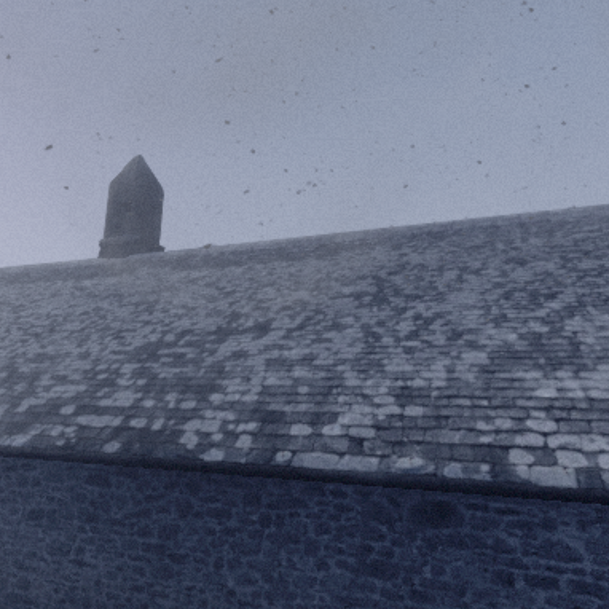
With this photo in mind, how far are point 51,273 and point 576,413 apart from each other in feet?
56.8

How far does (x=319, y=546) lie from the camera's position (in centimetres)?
728

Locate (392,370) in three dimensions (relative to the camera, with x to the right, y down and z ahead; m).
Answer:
(1.54, 1.18, 9.04)

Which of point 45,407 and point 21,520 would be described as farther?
point 45,407

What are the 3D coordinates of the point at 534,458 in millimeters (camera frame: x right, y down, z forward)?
(3023, 2043, 6844)

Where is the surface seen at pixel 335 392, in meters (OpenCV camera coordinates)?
(0.52, 1.54, 8.81)

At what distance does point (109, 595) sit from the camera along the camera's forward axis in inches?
320

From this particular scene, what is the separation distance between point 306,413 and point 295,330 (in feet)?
9.10

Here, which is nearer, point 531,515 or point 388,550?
point 531,515

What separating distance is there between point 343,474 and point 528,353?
153 inches

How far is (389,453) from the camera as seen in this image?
24.2 ft

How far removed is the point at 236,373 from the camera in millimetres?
9910

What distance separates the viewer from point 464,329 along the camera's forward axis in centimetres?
970

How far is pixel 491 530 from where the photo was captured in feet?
21.8

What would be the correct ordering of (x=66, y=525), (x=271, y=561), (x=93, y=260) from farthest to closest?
(x=93, y=260)
(x=66, y=525)
(x=271, y=561)

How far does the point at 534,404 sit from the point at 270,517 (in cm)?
429

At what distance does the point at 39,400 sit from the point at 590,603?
1016cm

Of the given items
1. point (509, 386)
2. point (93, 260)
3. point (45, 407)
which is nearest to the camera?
point (509, 386)

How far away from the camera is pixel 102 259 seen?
18055 millimetres

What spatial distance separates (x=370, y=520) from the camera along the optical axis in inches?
281

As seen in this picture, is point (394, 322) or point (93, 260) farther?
point (93, 260)

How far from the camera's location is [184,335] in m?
11.9

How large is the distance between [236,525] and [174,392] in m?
3.03
